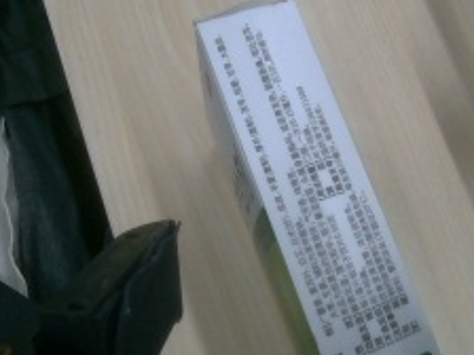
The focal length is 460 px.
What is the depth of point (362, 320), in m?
0.106
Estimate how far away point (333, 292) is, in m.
0.107
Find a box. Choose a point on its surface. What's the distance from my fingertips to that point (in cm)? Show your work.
Where the fingertips would meet: at (336, 242), depth ≈ 11.2 cm
Box: at (318, 206), depth ≈ 11.0 cm
Forward = object depth - fingertip depth = 11.0 - 11.2 = -0.2 cm
Right of the fingertips ≈ -0.4 cm
Down from the fingertips ≈ -0.9 cm
Total distance = sqrt(forward^2 + right^2 + down^2) = sqrt((-0.2)^2 + (-0.4)^2 + (-0.9)^2) = 1.0 cm
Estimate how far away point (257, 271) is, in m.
0.200
